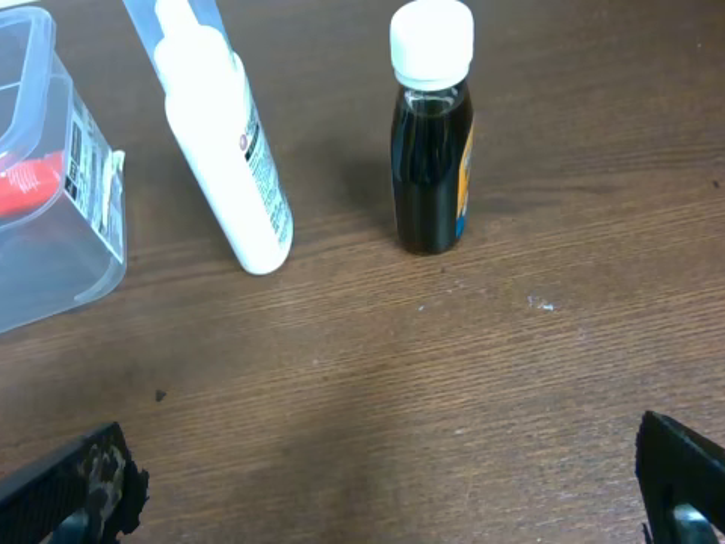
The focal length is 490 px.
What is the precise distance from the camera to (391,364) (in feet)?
0.716

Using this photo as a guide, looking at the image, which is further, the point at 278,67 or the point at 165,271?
the point at 278,67

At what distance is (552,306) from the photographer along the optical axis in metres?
0.226

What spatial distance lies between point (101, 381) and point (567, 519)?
0.682ft

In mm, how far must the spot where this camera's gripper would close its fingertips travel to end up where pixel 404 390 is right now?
118

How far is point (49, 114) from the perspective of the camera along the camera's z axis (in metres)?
0.196

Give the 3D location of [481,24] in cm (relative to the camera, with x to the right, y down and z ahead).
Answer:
(9.1, -19.0, 37.4)

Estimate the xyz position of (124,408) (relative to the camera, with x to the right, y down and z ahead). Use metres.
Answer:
(-0.108, 0.062, 0.221)

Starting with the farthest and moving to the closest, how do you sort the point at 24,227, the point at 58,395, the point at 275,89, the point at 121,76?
1. the point at 121,76
2. the point at 275,89
3. the point at 58,395
4. the point at 24,227

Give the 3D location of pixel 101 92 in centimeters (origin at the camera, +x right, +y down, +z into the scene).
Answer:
(-20.4, -14.0, 38.1)

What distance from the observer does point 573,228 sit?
25.0cm

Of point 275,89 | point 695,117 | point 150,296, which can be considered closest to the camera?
point 150,296

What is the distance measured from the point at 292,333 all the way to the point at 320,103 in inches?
7.07

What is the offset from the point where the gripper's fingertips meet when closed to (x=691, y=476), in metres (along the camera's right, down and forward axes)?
(0.049, -0.004, -0.023)

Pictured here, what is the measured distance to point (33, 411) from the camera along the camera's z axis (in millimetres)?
226

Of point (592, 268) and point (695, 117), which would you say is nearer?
point (592, 268)

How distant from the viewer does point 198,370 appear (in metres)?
0.228

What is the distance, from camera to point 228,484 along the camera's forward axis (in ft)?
0.644

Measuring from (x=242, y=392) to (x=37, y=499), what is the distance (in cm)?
15.5

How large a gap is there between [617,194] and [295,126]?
201 mm

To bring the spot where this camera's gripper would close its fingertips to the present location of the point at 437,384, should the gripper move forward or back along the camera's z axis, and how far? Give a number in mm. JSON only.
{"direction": "forward", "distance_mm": 115}

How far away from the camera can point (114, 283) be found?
0.847 ft

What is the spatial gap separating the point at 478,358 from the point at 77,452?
0.550 ft

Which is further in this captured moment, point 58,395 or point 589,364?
point 58,395

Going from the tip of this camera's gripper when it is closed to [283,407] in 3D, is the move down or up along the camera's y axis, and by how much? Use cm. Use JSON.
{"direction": "down", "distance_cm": 2.4}

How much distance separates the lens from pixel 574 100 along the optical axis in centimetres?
30.9

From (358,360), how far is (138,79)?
30.9cm
